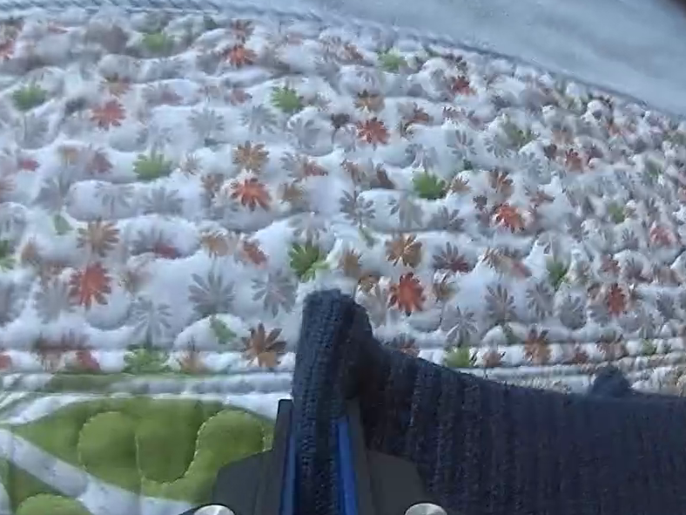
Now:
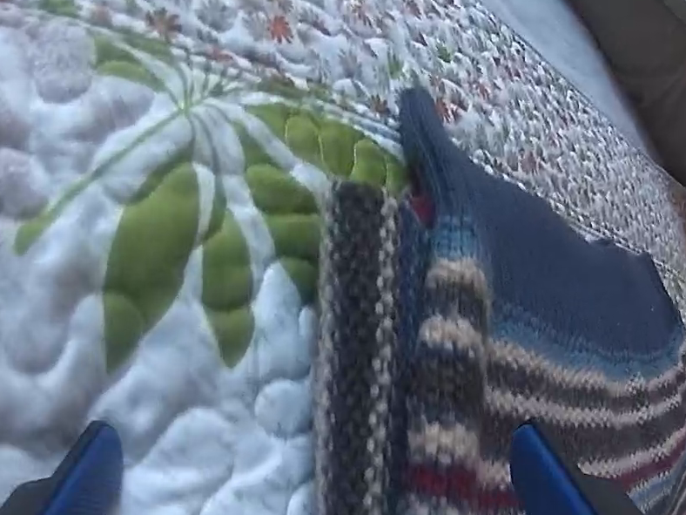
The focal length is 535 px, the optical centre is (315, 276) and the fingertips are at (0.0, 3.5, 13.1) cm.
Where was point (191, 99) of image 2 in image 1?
out of view
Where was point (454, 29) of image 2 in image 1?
[459, 133]
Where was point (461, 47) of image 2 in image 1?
[472, 159]
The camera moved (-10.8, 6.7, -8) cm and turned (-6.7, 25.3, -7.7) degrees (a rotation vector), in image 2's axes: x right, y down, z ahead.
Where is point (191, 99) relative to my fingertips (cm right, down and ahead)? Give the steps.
In image 1: out of view, so can't triangulate
Estimated depth: about 14.5 cm
Right of the camera: about -3.6 cm
Down from the camera: about -5.1 cm
From the fingertips = (right, down, depth) - fingertips = (-3.6, -5.1, 14.5) - (0.0, 3.5, 13.1) = (-3.6, -8.6, 1.4) cm
Is that point where the fingertips would close? no
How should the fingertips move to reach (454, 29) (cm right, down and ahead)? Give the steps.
In image 1: (459, 133)
Lens distortion: significant, but it mostly cancels in the depth
With the camera's turn undone = (459, 133) rotated by (6.7, -25.3, 7.7) degrees = (242, 73)
Disparity in x = 242 - 454 = -212 px
Pixels from centre = 242 - 315 = -73 px
Depth = (focal length * move right - pixels from centre * move ahead) / disparity = (535 * (-10.8) - (-73) * (-8)) / (-212) = (-5778 - 584) / (-212) = -6362 / (-212) = 30.0 cm
Right of the camera: about 8.7 cm
Down from the camera: about -15.4 cm
From the fingertips = (right, down, depth) - fingertips = (8.7, -15.4, 30.0) - (0.0, 3.5, 13.1) = (8.7, -18.9, 16.9) cm
Is that point where the fingertips would close? no
